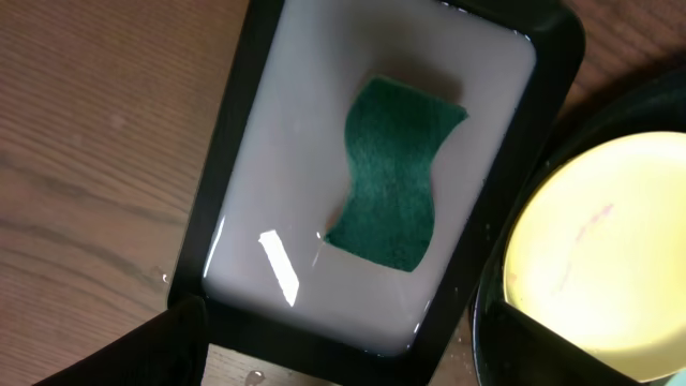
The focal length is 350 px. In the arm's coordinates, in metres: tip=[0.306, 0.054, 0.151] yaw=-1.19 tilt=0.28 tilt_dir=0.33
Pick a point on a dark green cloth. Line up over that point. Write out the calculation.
Dark green cloth: at (401, 122)
Spot straight below the gripper: (341, 207)
Gap right in the image ≈ 0.036 m
Gap up in the image ≈ 0.055 m
Image right, in the arm's axes = (cos(yaw), sin(yaw)) = (cos(-1.19), sin(-1.19)) = (0.372, -0.928)
Image up, in the arm's axes = (-sin(yaw), cos(yaw)) = (0.928, 0.372)
Move = gap right × image right + gap up × image up = 0.036 × (0.372, -0.928) + 0.055 × (0.928, 0.372) = (0.064, -0.013) m
Target = tip + move = (0.306, 0.054) + (0.064, -0.013) = (0.370, 0.041) m
Length of the move = √(0.064² + (-0.013)²) = 0.065 m
Lined up already (within 0.02 m)? 0.065 ≥ 0.02, so no
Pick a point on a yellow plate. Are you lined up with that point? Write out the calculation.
Yellow plate: at (594, 275)
Spot straight below the gripper: (341, 207)
Gap right in the image ≈ 0.190 m
Gap up in the image ≈ -0.055 m
Image right, in the arm's axes = (cos(yaw), sin(yaw)) = (cos(-1.19), sin(-1.19)) = (0.372, -0.928)
Image up, in the arm's axes = (-sin(yaw), cos(yaw)) = (0.928, 0.372)
Move = gap right × image right + gap up × image up = 0.190 × (0.372, -0.928) + (-0.055) × (0.928, 0.372) = (0.020, -0.197) m
Target = tip + move = (0.306, 0.054) + (0.020, -0.197) = (0.326, -0.143) m
Length of the move = √(0.020² + (-0.197)²) = 0.198 m
Lined up (within 0.02 m)? 0.198 ≥ 0.02, so no
